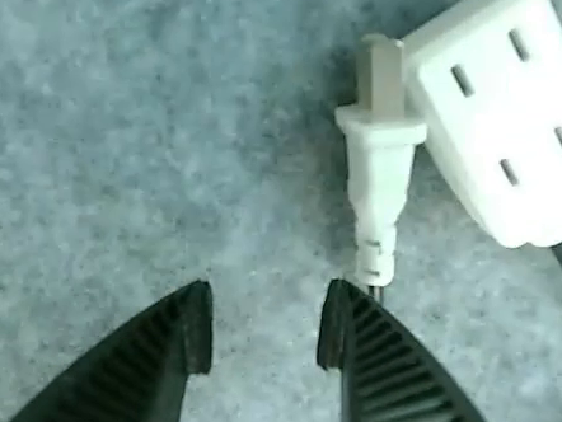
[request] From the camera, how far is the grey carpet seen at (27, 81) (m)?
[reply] 0.118 m.
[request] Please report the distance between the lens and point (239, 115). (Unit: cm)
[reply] 12.7 cm.
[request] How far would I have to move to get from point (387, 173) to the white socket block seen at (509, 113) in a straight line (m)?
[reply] 0.026 m.
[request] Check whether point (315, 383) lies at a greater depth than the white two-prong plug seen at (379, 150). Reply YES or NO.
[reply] YES.
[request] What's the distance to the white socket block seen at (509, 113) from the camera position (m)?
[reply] 0.114 m.
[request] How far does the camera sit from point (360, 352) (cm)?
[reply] 10.2 cm.
